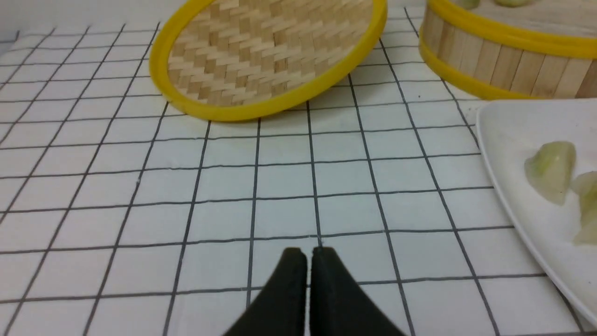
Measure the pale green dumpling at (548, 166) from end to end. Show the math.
True span ≈ 4.2 cm
Edges: (541, 195), (555, 141)
Span in pixels = √((555 - 541)² + (195 - 141)²) = 56 px
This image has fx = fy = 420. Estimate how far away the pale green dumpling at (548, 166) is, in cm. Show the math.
Distance from the camera = focal length × true span / span in pixels = 420 × 4.2 / 56 = 31.5 cm
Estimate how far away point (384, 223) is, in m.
0.300
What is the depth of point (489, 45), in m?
0.374
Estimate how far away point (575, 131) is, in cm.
35.6
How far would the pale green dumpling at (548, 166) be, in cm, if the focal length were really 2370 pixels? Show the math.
Distance from the camera = focal length × true span / span in pixels = 2370 × 4.2 / 56 = 177.8 cm
